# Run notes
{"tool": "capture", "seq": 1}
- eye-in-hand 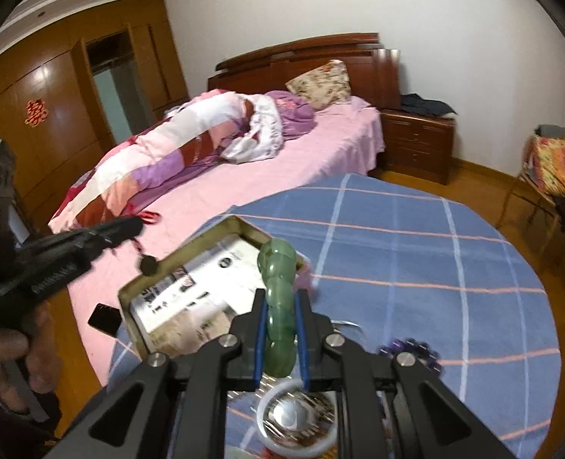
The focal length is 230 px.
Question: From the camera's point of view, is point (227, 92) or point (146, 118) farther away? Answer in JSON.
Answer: {"result": "point (146, 118)"}

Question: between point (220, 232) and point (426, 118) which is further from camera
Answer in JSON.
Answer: {"result": "point (426, 118)"}

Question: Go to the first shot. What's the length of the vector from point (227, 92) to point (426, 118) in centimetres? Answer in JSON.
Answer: {"result_cm": 123.9}

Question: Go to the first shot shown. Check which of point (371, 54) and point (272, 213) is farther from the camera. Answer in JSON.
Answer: {"result": "point (371, 54)"}

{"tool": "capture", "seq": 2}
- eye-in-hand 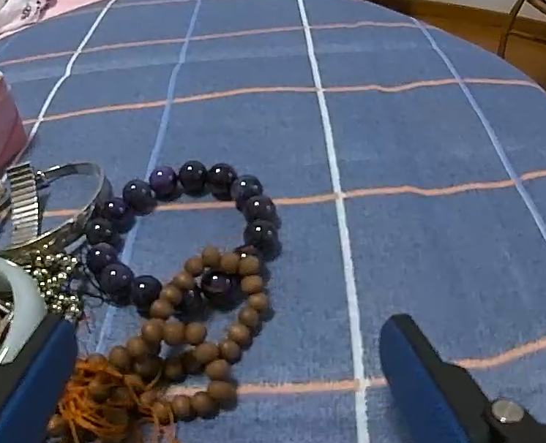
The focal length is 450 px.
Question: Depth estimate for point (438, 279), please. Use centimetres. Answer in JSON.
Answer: {"result_cm": 16.5}

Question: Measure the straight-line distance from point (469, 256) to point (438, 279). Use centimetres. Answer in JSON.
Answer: {"result_cm": 1.8}

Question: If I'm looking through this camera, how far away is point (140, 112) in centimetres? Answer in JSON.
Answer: {"result_cm": 25.8}

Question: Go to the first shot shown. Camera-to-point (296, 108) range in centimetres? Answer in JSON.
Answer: {"result_cm": 112.0}

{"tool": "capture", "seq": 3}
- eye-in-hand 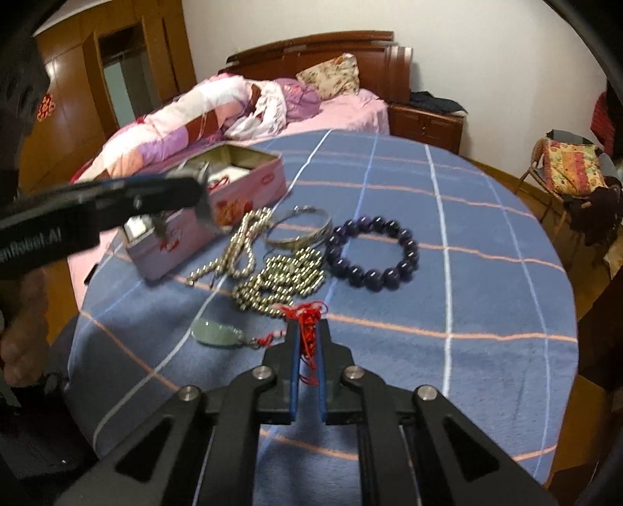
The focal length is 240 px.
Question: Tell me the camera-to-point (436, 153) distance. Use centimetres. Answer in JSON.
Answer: {"result_cm": 31.8}

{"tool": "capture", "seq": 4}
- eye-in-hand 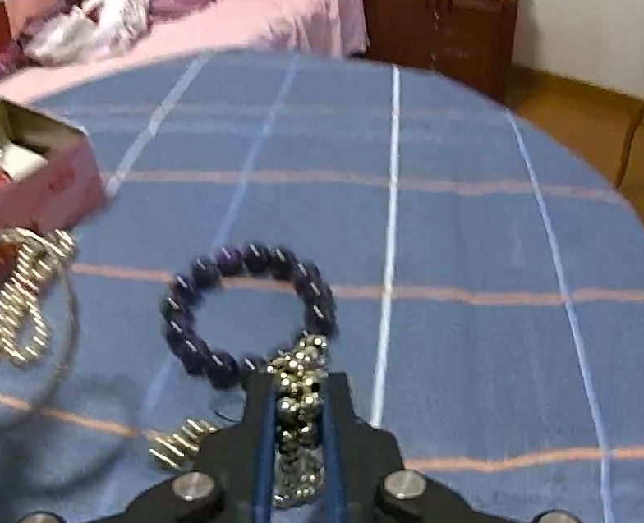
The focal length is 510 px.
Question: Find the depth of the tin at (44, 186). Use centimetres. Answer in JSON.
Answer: {"result_cm": 25.8}

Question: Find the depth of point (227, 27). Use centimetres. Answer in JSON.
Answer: {"result_cm": 105.8}

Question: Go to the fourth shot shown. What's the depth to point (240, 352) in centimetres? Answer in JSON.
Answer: {"result_cm": 21.7}

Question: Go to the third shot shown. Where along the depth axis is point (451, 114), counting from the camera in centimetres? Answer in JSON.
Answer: {"result_cm": 113.4}

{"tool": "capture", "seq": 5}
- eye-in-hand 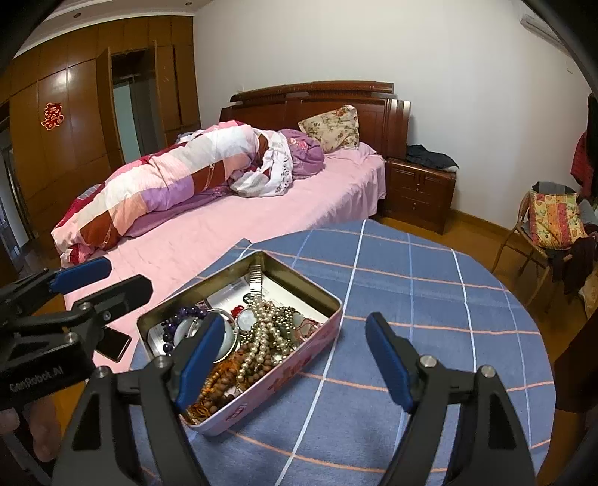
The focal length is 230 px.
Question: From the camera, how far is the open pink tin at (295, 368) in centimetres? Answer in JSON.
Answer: {"result_cm": 20.9}

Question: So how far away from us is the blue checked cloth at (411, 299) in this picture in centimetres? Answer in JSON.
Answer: {"result_cm": 28.2}

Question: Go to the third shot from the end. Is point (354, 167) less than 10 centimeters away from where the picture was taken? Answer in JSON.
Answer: {"result": false}

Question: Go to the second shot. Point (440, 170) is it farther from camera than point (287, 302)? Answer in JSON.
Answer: {"result": true}

